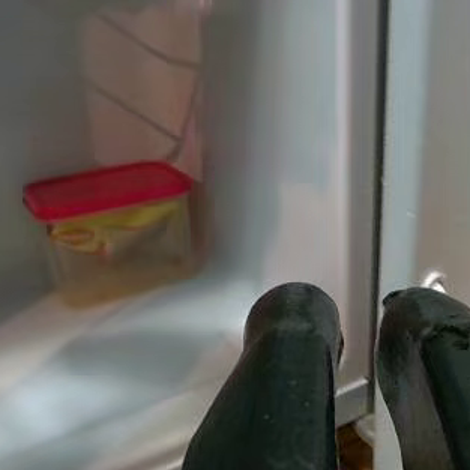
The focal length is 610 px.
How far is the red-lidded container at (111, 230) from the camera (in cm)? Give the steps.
Physical size ≈ 9.1 cm
Opposite edges: (46, 247), (188, 212)
Size in the image = sqrt((188 - 46)^2 + (247 - 212)^2) = 146 px
Distance = focal length * physical size / size in the image = 610 * 9.1 / 146 = 38.0 cm
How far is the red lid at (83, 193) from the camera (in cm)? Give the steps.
Physical size ≈ 9.9 cm
Opposite edges: (26, 204), (183, 174)
Size in the image = sqrt((183 - 26)^2 + (204 - 174)^2) = 160 px
Distance = focal length * physical size / size in the image = 610 * 9.9 / 160 = 37.7 cm
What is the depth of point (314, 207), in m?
0.290
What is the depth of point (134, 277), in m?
0.396
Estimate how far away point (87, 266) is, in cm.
38.5
